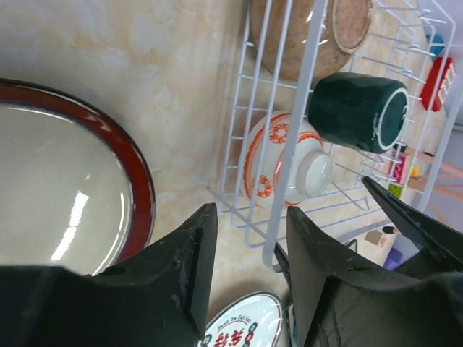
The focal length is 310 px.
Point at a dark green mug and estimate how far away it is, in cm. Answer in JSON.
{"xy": [358, 105], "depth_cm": 33.2}
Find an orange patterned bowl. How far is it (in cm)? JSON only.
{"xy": [311, 165], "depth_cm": 30.7}
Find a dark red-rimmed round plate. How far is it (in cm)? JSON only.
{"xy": [47, 194], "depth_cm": 22.6}
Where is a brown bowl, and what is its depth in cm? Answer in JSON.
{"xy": [347, 16], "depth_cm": 27.1}
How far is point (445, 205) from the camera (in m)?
0.860
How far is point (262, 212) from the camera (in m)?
0.419
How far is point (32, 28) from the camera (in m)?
0.198
